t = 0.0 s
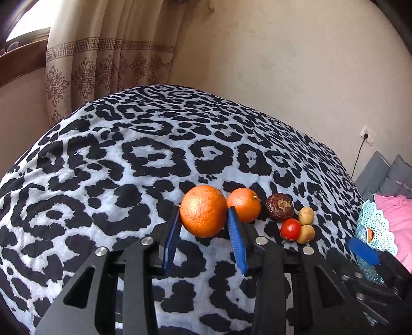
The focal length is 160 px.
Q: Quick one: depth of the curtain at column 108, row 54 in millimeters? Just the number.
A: 383
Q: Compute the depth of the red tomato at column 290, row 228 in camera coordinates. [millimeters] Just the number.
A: 157
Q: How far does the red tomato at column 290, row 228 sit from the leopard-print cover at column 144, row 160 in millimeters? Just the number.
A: 202
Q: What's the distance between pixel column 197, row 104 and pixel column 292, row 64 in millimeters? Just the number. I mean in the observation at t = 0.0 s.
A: 782
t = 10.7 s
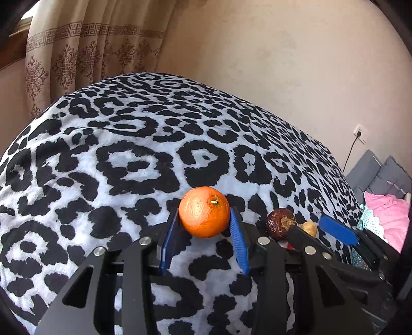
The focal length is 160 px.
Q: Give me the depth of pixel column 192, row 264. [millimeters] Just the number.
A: 116
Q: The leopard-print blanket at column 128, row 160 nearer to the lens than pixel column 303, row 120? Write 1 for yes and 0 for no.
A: 1
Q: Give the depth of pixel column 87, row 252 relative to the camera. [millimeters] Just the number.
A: 88
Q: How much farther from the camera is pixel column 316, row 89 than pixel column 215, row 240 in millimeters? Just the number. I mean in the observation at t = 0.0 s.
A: 562
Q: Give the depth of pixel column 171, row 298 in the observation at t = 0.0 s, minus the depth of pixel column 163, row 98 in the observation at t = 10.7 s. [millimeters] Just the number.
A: -190
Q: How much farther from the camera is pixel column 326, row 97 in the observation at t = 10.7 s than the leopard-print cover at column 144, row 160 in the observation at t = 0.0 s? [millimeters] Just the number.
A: 503
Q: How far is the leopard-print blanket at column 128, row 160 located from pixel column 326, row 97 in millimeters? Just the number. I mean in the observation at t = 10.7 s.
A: 1110
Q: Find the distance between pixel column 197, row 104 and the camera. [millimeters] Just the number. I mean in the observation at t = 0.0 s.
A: 384
